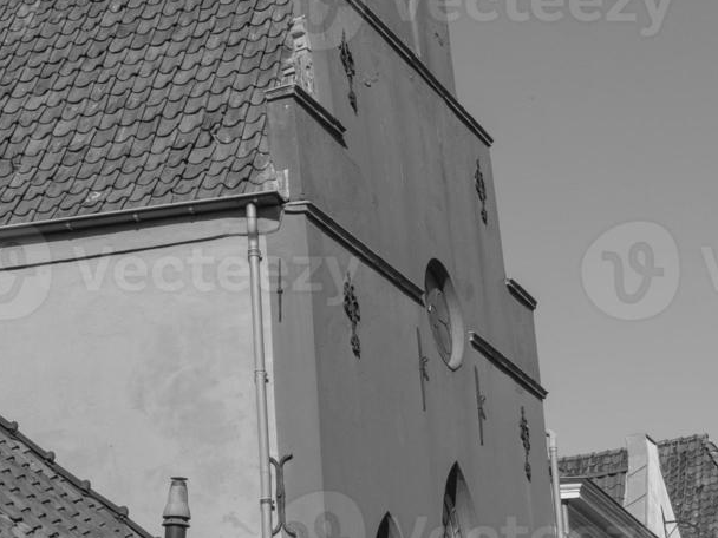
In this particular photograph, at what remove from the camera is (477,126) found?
73.1 ft

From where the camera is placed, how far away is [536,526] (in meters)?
21.5

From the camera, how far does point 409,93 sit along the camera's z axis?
2018cm

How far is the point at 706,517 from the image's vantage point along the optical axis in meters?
36.2

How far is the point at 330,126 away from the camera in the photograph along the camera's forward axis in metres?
17.3

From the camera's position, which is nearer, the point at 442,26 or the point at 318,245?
the point at 318,245

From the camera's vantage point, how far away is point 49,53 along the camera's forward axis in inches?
758

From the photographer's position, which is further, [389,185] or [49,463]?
[389,185]

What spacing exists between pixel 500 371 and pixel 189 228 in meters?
6.14

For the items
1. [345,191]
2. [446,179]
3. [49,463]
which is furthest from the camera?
[446,179]

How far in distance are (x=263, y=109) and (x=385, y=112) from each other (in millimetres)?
2468

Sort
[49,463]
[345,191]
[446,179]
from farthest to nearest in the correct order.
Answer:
[446,179], [345,191], [49,463]

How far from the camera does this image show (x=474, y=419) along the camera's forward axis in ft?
66.0

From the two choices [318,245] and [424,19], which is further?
[424,19]

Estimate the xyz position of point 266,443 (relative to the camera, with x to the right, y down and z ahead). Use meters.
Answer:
(-0.80, 1.50, 15.61)

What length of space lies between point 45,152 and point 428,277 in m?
4.57

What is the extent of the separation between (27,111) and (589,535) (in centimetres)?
1021

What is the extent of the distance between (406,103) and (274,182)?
4.03m

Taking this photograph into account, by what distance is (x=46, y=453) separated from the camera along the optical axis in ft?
47.7

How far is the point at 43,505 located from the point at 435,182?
332 inches

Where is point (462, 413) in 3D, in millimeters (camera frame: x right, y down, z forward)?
(1121, 1571, 19782)

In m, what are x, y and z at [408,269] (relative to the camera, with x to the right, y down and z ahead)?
(0.51, 0.01, 19.01)

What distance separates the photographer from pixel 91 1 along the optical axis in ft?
65.2
